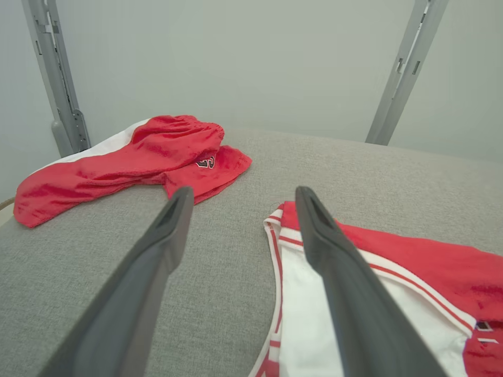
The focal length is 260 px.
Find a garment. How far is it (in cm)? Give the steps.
Position in the image: (167, 152)
Edge pixels: (21, 182), (239, 150)
Size in the image = sqrt((239 - 21)^2 + (182 - 150)^2) = 220 px
True size: about 28.7 cm
Distance = focal length * true size / size in the image = 260 * 28.7 / 220 = 33.9 cm
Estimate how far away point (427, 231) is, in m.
0.287
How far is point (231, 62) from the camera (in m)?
0.733
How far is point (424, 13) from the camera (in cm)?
61.6
